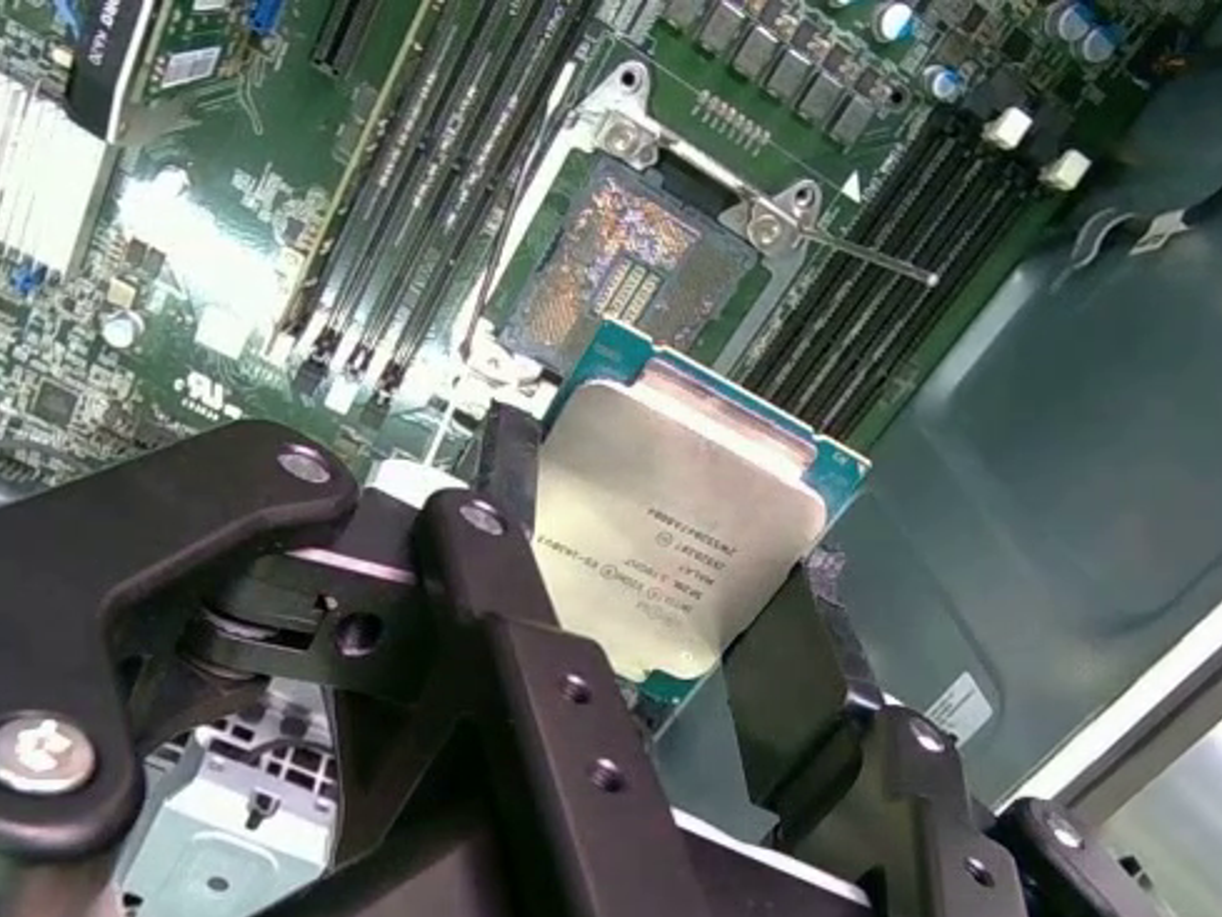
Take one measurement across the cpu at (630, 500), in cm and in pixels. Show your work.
Real span: about 4.2 cm
Edges: (540, 447), (776, 588)
Span in pixels = sqrt((776 - 540)^2 + (588 - 447)^2) = 275 px
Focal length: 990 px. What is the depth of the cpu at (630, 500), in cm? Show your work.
Distance from the camera = focal length * real span / span in pixels = 990 * 4.2 / 275 = 15.1 cm
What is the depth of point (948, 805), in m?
0.106
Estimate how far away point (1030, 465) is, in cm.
24.0
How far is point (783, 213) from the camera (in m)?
0.268
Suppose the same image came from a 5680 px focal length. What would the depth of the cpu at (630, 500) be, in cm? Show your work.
Distance from the camera = focal length * real span / span in pixels = 5680 * 4.2 / 275 = 86.7 cm
